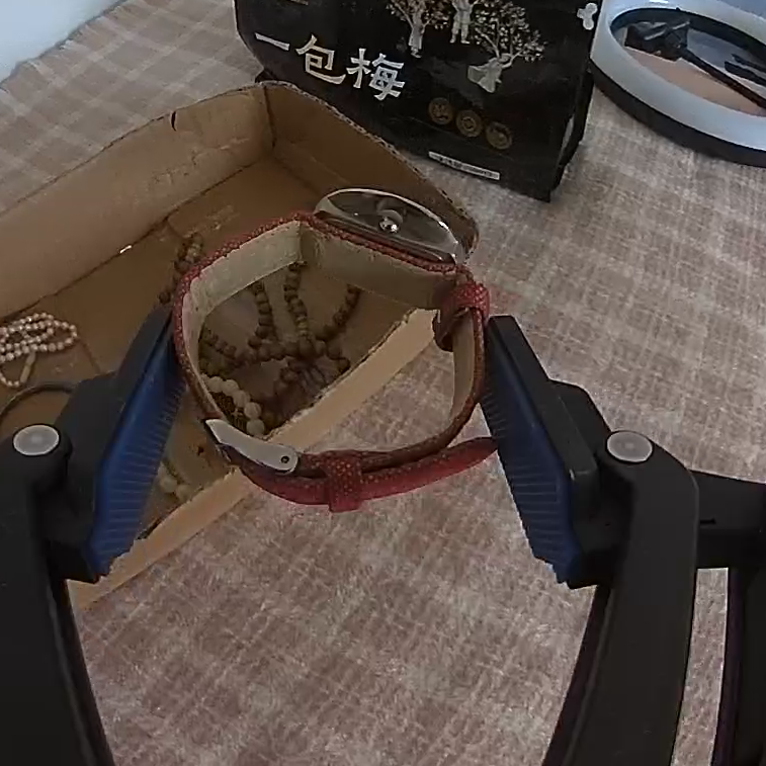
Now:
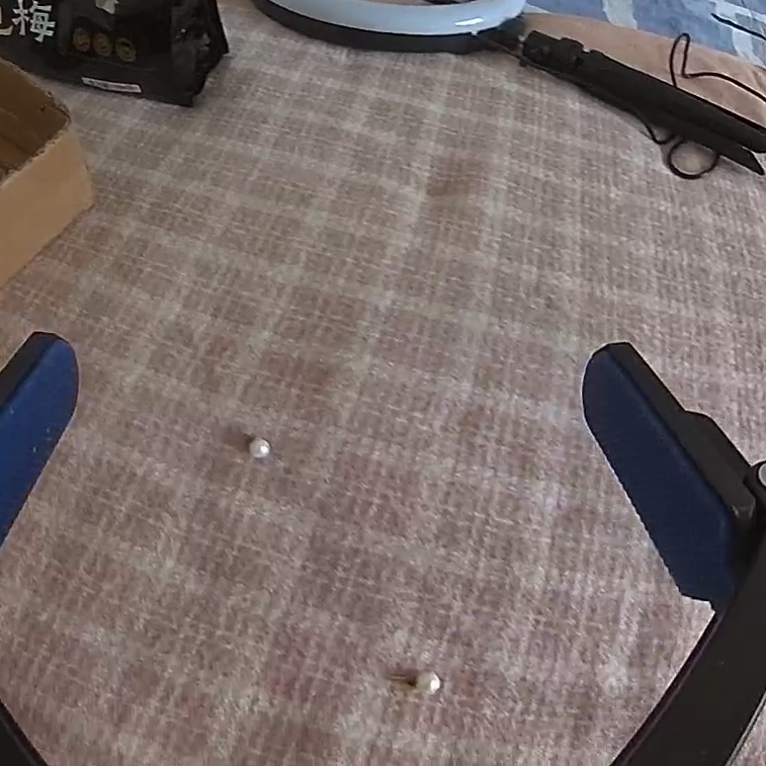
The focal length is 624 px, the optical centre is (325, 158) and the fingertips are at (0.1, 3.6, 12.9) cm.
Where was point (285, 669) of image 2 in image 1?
out of view
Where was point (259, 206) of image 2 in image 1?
[638, 340]
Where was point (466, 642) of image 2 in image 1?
out of view
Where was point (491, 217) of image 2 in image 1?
out of view
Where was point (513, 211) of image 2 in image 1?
out of view
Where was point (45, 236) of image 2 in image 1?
[414, 354]
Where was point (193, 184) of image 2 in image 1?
[569, 305]
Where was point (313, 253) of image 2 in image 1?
[691, 399]
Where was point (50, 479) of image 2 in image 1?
[423, 640]
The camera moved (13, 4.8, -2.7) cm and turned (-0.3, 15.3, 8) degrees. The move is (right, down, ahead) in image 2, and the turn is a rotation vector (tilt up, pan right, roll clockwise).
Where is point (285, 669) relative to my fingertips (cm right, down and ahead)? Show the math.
Match in image 1: out of view, so can't triangulate
Estimated depth ~ 17.5 cm
Right of the camera ~ -1.5 cm
Down from the camera ~ 19.2 cm
From the fingertips = (right, down, depth) - fingertips = (-1.5, 19.2, 17.5) - (0.1, 3.6, 12.9) = (-1.6, 15.6, 4.6) cm
Is that point where the fingertips would close? no
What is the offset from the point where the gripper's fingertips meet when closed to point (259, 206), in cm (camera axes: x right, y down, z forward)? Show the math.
Match in image 1: (638, 340)
Lens distortion: too large to triangulate
Estimated depth ~ 34.6 cm
Right of the camera = (x - centre x) * depth / focal length = (259 - 325) * 34.6 / 624 = -3.7 cm
Down from the camera = (y - centre y) * depth / focal length = (206 - 158) * 34.6 / 624 = 2.7 cm
From the fingertips = (right, down, depth) - fingertips = (-3.7, 2.7, 34.6) - (0.1, 3.6, 12.9) = (-3.8, -0.9, 21.7) cm
Is that point where the fingertips would close? no
